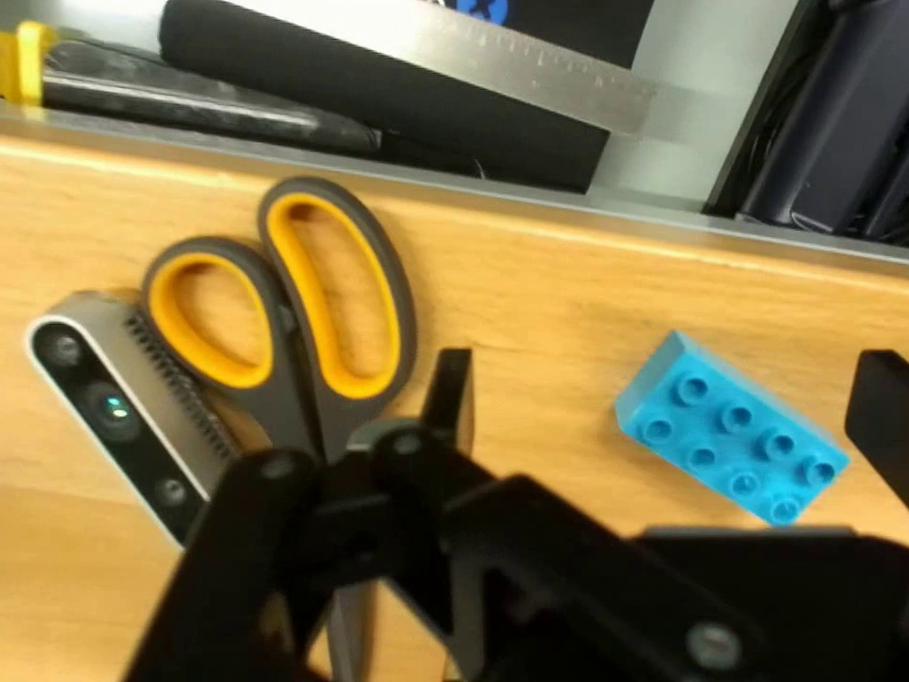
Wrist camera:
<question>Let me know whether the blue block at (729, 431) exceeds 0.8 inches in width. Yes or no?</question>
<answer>yes</answer>
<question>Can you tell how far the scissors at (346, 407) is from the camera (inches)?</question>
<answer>9</answer>
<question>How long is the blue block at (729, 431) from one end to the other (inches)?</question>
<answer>3</answer>
